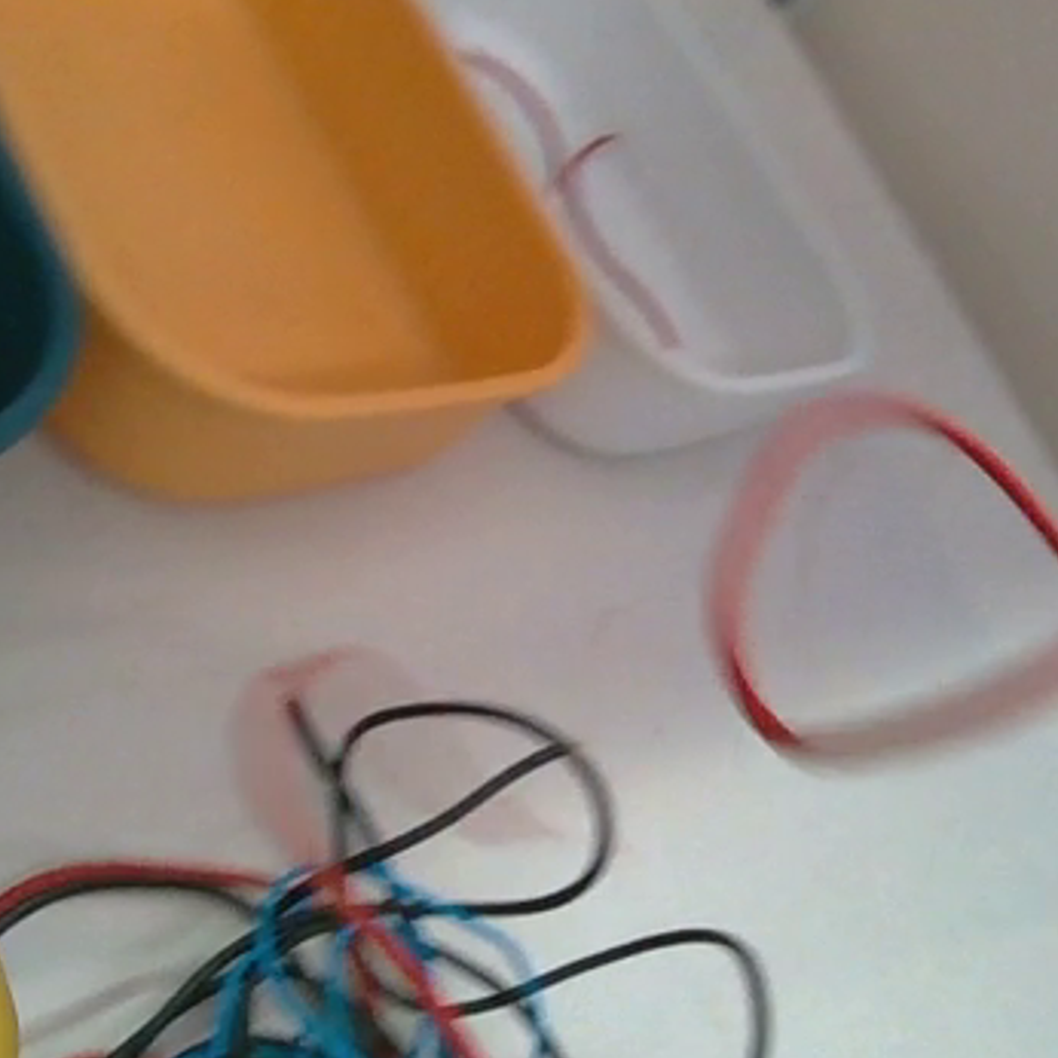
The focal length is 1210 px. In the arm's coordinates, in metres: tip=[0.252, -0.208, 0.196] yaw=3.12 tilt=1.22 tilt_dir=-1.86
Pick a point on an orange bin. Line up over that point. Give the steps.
Orange bin: pixel (325, 270)
Going straight down, the gripper lands: below the picture
Gap right in the picture: about 0.031 m
Gap up in the picture: about 0.287 m
Picture right, in the arm's axes = (cos(yaw), sin(yaw)) = (cos(3.12), sin(3.12)) = (-1.000, 0.022)
Picture up, in the arm's axes = (-sin(yaw), cos(yaw)) = (-0.022, -1.000)
Move = gap right * picture right + gap up * picture up = 0.031 * (-1.000, 0.022) + 0.287 * (-0.022, -1.000) = (-0.037, -0.286) m
New position = tip + move = (0.252, -0.208) + (-0.037, -0.286) = (0.215, -0.494) m
Distance to move = sqrt((-0.037)^2 + (-0.286)^2) = 0.288 m
Already lined up (within 0.02 m)? 0.288 >= 0.02, so no
